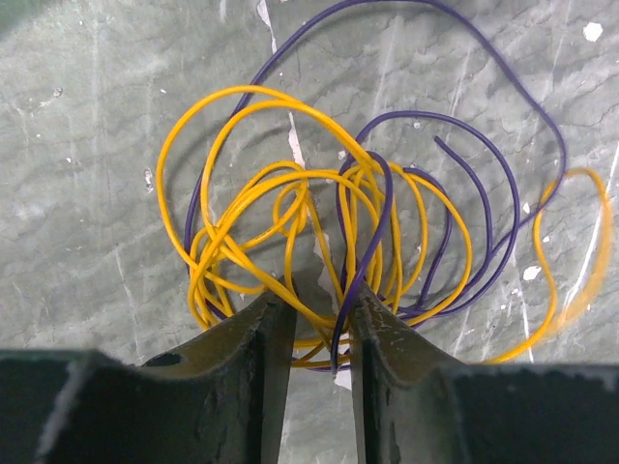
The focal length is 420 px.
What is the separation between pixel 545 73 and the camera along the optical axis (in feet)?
0.485

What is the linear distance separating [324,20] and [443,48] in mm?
42

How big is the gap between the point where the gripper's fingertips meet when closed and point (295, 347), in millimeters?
26

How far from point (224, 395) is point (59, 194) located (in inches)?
4.05

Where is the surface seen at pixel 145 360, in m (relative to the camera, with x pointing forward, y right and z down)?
(0.152, -0.058, 0.046)

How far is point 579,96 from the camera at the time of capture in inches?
5.99

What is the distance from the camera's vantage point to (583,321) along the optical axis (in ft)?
0.594

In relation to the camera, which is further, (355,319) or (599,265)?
(599,265)

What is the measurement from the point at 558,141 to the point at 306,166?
0.100 metres

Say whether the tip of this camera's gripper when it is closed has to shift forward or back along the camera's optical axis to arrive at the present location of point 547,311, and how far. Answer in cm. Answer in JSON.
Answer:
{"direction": "forward", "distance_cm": 2.7}

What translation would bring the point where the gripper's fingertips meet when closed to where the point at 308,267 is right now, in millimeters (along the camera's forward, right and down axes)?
(2, -4, -6)

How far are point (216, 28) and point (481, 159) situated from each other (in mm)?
102

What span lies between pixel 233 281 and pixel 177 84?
66mm

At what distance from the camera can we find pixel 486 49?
0.142 meters

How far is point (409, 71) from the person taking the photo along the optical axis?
14.0 cm

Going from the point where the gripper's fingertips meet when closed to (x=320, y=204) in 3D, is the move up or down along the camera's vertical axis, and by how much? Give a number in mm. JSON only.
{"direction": "up", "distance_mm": 28}

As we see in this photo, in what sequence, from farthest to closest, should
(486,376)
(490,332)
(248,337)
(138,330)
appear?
(490,332) > (138,330) > (248,337) > (486,376)

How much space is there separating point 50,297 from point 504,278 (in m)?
0.167

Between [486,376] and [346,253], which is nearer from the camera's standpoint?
[486,376]

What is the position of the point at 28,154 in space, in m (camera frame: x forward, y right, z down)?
(0.129, -0.083, -0.023)

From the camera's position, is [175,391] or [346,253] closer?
[175,391]

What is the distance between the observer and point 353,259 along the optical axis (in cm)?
14.3

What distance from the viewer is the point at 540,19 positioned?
0.142m

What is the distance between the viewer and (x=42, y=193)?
132mm

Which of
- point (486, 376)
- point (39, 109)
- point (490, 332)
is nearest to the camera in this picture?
point (486, 376)

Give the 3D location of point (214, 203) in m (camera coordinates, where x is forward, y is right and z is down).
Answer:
(0.141, -0.031, -0.009)

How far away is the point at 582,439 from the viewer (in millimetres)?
29
